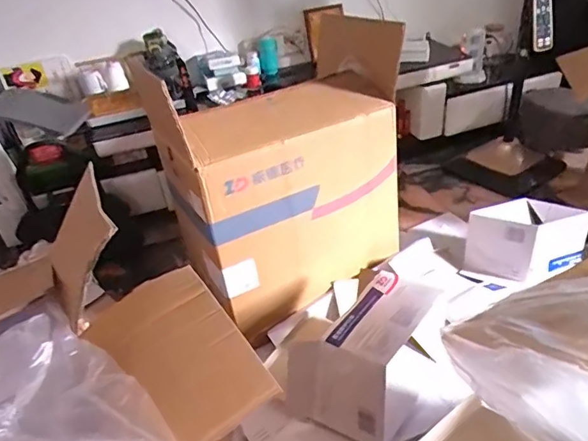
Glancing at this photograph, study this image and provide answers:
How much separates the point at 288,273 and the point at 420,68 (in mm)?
1106

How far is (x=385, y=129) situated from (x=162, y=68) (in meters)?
0.85

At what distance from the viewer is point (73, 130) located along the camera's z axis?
1600 mm

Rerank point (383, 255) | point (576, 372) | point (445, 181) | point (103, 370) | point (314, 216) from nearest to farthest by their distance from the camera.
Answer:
1. point (576, 372)
2. point (103, 370)
3. point (314, 216)
4. point (383, 255)
5. point (445, 181)

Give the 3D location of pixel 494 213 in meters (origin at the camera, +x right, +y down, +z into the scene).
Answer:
(0.568, -0.019, 1.379)

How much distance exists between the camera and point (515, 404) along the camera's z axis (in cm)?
52.4

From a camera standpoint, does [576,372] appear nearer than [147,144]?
Yes

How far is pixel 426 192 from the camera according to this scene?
6.164ft

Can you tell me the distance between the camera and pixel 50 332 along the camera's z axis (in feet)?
2.20

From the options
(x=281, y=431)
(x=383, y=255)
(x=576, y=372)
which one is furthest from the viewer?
(x=383, y=255)

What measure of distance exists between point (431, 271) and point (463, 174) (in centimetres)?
71.0

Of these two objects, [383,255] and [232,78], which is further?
[232,78]

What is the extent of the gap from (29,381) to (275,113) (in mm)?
820

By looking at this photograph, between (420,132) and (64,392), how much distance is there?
1.83m

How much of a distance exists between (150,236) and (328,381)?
3.035ft

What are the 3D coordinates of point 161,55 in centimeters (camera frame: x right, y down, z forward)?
(-45.7, -57.0, 167.9)

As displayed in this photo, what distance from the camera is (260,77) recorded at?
6.356 ft

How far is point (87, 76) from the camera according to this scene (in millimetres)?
1643

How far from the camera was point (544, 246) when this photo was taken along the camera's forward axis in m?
1.33

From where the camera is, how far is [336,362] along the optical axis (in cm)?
100.2

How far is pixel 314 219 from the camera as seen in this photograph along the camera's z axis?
4.086 ft

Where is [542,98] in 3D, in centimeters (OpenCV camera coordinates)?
(93.5, -46.1, 183.1)

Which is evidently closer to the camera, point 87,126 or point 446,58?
point 87,126
